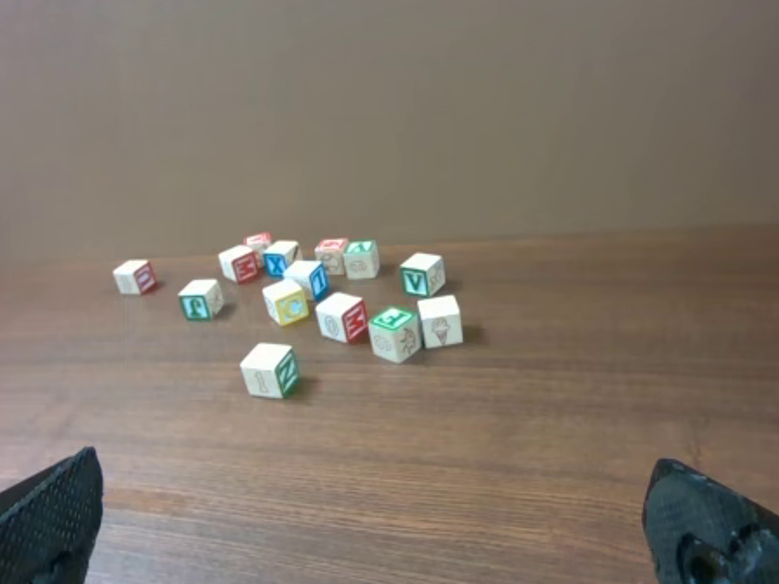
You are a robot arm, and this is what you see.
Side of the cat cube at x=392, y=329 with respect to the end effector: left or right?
Right.

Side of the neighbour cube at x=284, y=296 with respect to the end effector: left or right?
Left.

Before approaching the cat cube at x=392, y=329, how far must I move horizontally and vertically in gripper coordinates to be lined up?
Right 0.012 m, then down 0.143 m.

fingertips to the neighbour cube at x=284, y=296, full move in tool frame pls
Left 0.084 m, then down 0.158 m, then forward 0.389 m.

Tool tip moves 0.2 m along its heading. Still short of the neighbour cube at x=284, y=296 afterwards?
Yes.

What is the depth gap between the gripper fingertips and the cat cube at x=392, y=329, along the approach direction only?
About 0.303 m.

